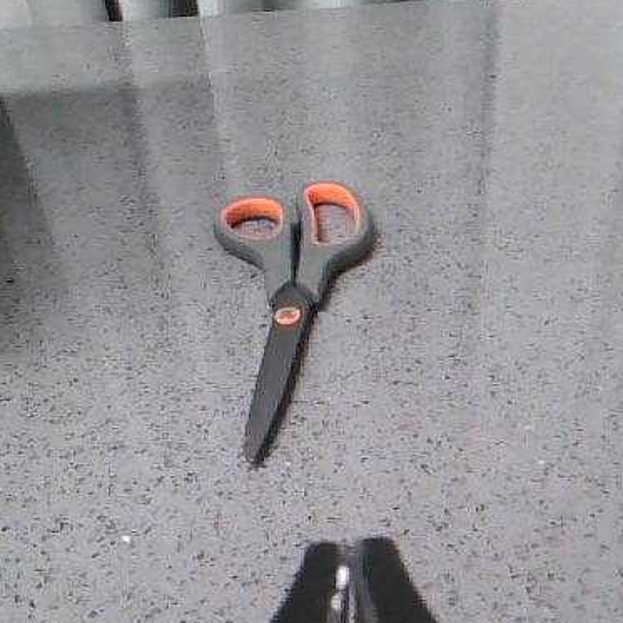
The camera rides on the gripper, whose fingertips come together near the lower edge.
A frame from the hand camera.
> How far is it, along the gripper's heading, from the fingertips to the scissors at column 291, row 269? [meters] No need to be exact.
Around 0.27 m.
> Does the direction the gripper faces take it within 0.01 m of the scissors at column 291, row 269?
No.
